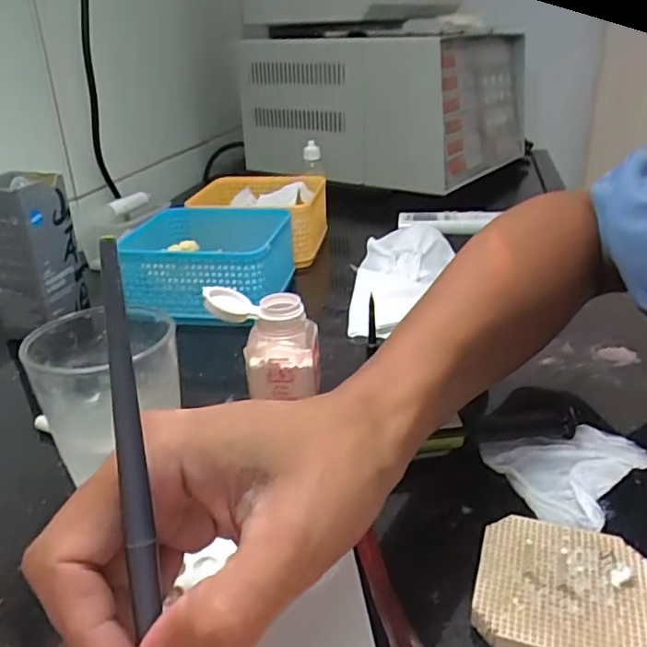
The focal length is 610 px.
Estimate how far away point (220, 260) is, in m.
0.520
